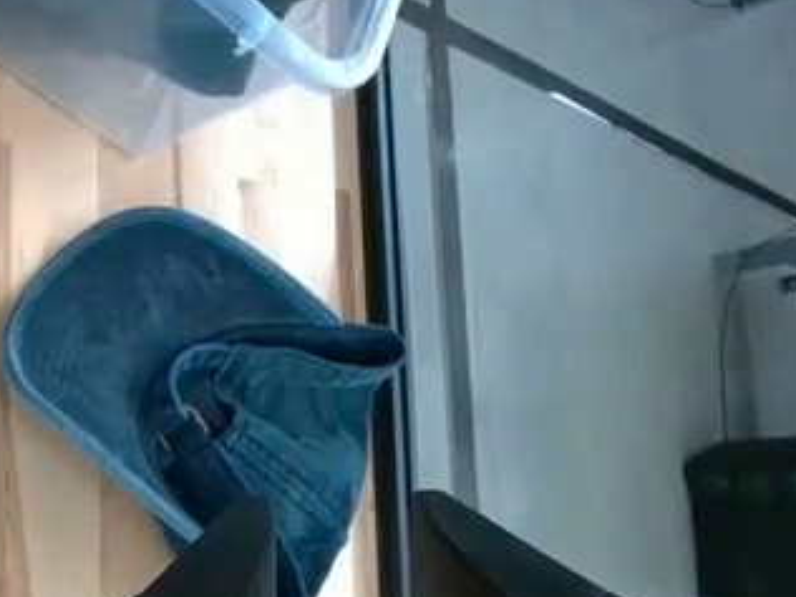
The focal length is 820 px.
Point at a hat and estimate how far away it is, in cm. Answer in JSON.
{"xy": [187, 363], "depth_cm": 40.1}
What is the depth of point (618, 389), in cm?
229.4
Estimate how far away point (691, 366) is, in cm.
257.5
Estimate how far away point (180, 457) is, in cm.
39.1
